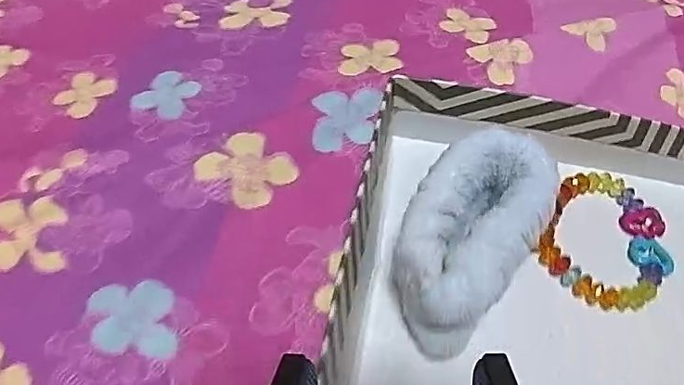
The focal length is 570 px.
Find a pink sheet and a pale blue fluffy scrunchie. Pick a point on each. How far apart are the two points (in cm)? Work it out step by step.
Pink sheet: pixel (27, 226), depth ~ 22.5 cm
Pale blue fluffy scrunchie: pixel (476, 218), depth ~ 19.3 cm
Difference across the image ~ 19.9 cm
Depth difference = 22.5 - 19.3 = 3.2 cm
Straight-line distance = sqrt(difference across the image**2 + depth difference**2) = sqrt(19.9**2 + 3.2**2) = 20.2 cm
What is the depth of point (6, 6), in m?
0.33
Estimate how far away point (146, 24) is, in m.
0.33
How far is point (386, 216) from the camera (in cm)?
24.3
